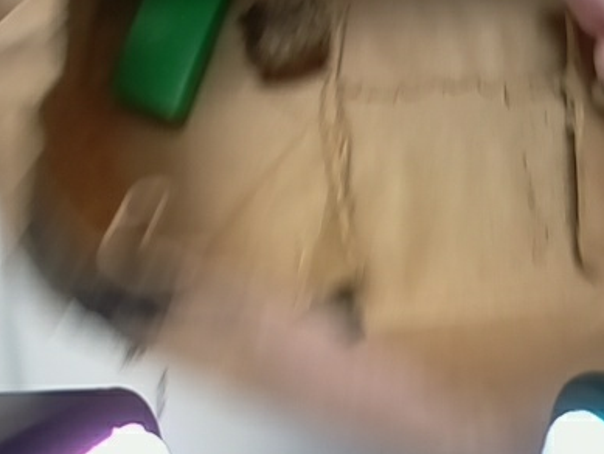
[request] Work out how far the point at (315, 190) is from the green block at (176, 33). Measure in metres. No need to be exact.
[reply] It comes to 0.09 m.
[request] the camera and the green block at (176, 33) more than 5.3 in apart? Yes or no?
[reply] Yes.
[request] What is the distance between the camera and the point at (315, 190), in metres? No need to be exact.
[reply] Close to 0.23 m.
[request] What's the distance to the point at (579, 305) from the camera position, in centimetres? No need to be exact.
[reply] About 22 cm.
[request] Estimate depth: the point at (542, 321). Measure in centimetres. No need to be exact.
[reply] Roughly 21 cm.
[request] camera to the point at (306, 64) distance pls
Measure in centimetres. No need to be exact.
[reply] About 24 cm.
